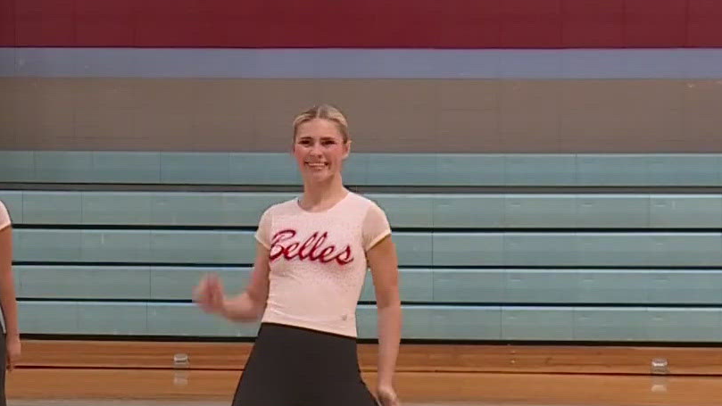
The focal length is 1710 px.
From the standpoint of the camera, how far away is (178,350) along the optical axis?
13.7 metres

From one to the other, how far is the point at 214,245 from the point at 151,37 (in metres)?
2.24

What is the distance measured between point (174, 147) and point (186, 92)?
0.50 meters

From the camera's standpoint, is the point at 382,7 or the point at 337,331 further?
the point at 382,7

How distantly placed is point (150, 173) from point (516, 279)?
3.27 m

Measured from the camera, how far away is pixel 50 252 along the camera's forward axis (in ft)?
45.3

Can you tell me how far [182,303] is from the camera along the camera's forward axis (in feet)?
45.1

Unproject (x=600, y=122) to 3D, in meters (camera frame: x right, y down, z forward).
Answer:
(2.04, -0.68, 15.10)

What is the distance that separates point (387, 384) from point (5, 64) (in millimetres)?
10168

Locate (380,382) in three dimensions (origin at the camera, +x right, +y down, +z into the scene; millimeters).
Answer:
(63, 575, 5494)

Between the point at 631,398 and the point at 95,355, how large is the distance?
13.9 feet

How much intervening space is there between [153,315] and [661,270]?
13.4 ft

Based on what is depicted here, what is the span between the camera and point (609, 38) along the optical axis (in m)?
15.1

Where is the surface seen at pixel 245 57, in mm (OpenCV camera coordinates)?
(-1012, -1278, 15072)

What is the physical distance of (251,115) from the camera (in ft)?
49.5

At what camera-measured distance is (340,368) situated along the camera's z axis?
5.39 metres

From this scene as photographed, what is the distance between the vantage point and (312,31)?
594 inches

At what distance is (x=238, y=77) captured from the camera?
15.1 meters

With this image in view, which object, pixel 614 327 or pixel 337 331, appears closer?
pixel 337 331

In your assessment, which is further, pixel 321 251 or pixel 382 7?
pixel 382 7

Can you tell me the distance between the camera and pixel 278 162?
14811 millimetres
